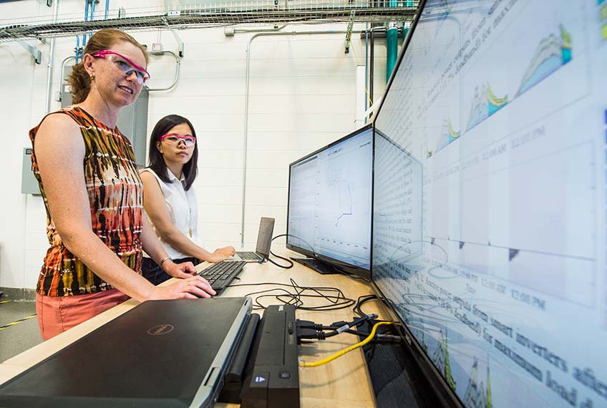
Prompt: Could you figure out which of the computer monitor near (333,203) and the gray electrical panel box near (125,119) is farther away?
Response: the gray electrical panel box

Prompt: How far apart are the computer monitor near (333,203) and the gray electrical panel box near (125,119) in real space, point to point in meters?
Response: ~1.57m

